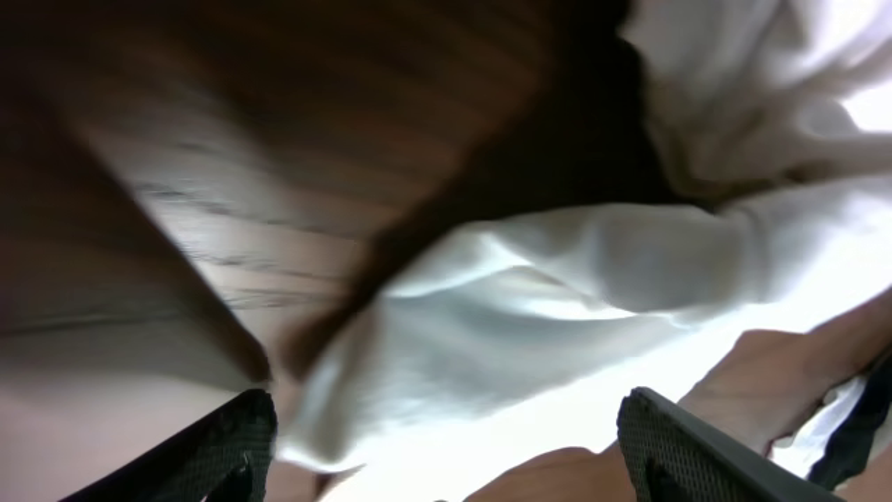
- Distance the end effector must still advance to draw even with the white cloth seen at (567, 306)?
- 0.5in.
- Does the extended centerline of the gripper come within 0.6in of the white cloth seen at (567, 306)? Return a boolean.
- False
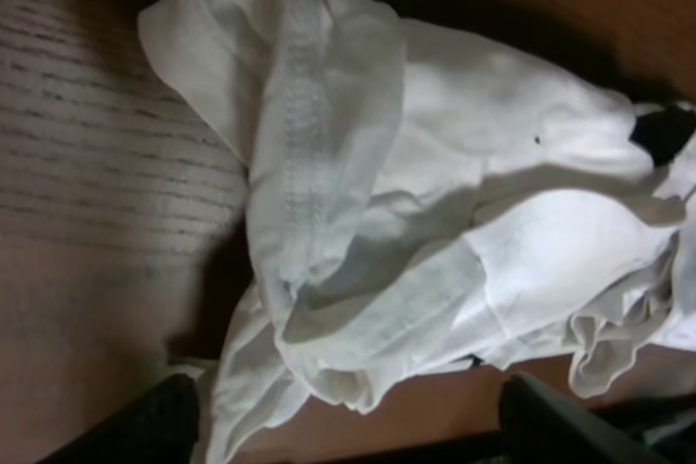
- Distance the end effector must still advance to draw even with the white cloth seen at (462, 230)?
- 2.9in.
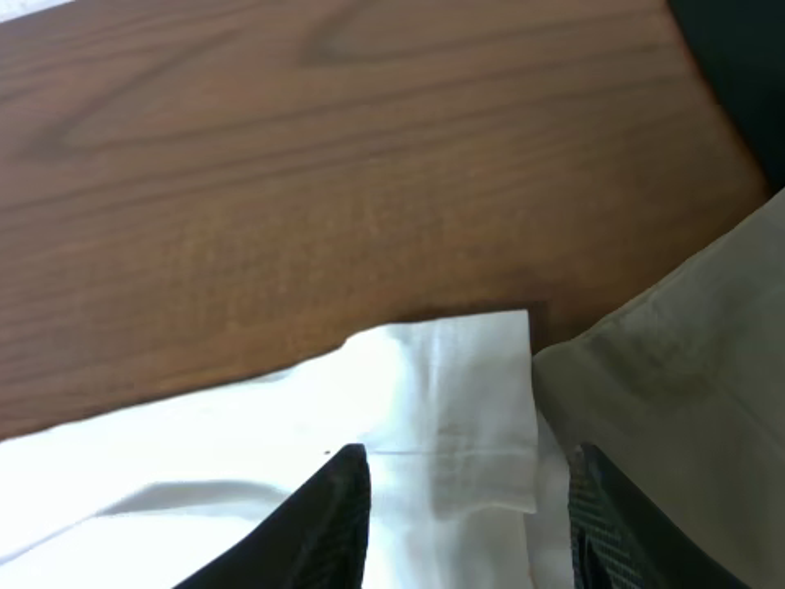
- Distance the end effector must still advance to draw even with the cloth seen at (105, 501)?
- 1.8in.
